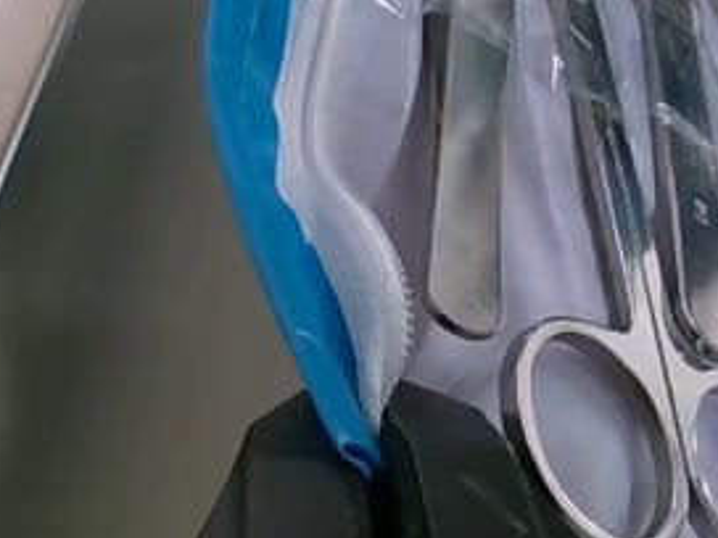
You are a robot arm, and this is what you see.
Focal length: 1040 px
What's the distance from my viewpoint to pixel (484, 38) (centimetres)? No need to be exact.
13
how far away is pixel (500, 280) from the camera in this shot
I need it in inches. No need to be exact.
4
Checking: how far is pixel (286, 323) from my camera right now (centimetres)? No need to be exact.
9
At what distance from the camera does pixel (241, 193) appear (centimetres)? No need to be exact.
9
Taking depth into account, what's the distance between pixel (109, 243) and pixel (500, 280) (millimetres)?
63
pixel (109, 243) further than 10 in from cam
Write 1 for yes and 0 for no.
0
